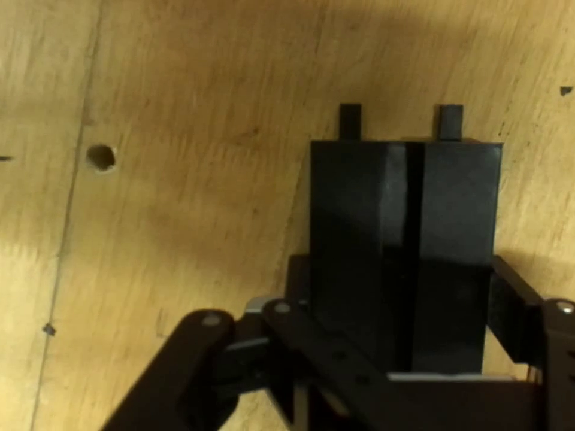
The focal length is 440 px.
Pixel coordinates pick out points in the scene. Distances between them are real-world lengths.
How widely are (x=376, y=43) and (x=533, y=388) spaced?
11.6 centimetres

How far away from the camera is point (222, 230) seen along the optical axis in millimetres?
165

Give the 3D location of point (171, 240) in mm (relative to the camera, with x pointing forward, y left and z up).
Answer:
(166, 43, -9)

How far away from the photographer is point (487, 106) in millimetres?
154

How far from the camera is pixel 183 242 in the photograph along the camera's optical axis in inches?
6.53

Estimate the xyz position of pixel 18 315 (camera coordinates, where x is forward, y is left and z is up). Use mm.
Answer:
(173, 101, -38)

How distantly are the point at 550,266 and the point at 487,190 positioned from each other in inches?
2.12

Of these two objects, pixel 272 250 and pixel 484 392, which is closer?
pixel 484 392

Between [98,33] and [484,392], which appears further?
[98,33]

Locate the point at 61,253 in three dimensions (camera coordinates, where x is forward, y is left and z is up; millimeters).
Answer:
(167, 83, -14)

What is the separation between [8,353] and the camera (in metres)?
0.18

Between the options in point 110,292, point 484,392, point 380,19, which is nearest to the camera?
point 484,392

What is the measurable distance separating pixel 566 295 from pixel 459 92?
0.09m

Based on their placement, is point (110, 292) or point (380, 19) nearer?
point (380, 19)

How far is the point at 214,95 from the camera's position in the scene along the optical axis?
0.15 metres

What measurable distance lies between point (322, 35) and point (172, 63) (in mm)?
52

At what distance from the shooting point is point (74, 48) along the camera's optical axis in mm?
153

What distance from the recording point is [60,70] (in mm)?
154

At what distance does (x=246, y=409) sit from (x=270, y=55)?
136mm

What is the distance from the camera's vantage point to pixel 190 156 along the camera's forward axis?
6.28 inches

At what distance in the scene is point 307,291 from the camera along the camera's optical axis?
0.13m

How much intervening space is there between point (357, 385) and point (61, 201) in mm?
129

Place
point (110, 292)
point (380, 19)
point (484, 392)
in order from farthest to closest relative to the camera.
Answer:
1. point (110, 292)
2. point (380, 19)
3. point (484, 392)
